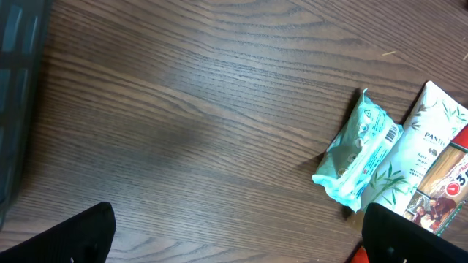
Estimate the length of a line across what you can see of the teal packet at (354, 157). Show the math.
Actual size ≈ 11.7 cm
Edge pixels: (332, 198), (382, 109)
Apparent size = sqrt((382 - 332)^2 + (198 - 109)^2) = 102 px
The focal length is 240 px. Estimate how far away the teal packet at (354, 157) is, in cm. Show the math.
Distance from the camera = focal length * actual size / apparent size = 240 * 11.7 / 102 = 27.5 cm
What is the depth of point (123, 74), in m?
0.22
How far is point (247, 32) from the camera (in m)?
0.24
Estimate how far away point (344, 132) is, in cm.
28.1
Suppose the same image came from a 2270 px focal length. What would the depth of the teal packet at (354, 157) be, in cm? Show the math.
Distance from the camera = focal length * actual size / apparent size = 2270 * 11.7 / 102 = 260.4 cm
